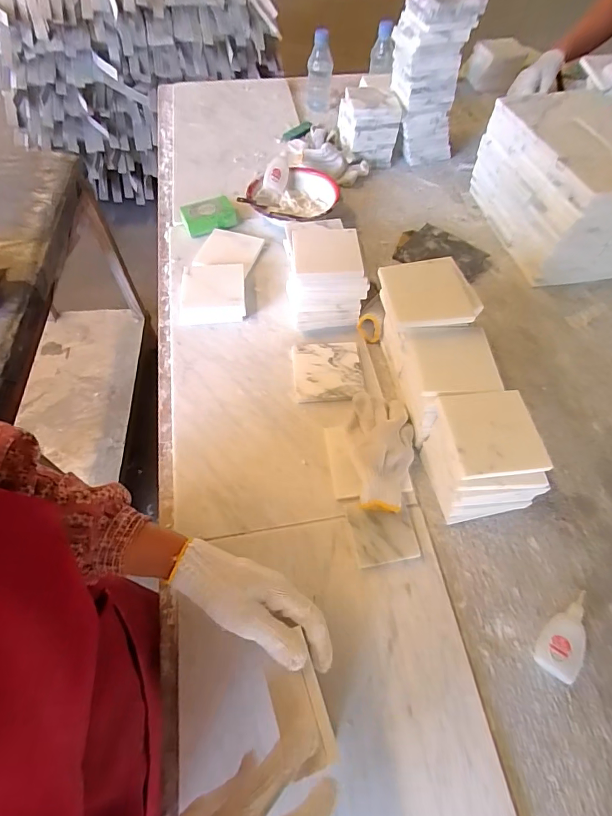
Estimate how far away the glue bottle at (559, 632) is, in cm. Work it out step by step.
Edge pixels: (585, 591), (545, 671)
Physical size ≈ 9.9 cm
Size in the image = √((585 - 545)² + (671 - 591)²) = 89 px
Focal length ≈ 430 px
Depth = focal length × physical size / size in the image = 430 × 9.9 / 89 = 47.8 cm
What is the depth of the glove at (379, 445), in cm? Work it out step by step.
Edge pixels: (378, 397), (382, 510)
Physical size ≈ 14.8 cm
Size in the image = √((382 - 378)² + (510 - 397)²) = 113 px
Depth = focal length × physical size / size in the image = 430 × 14.8 / 113 = 56.3 cm
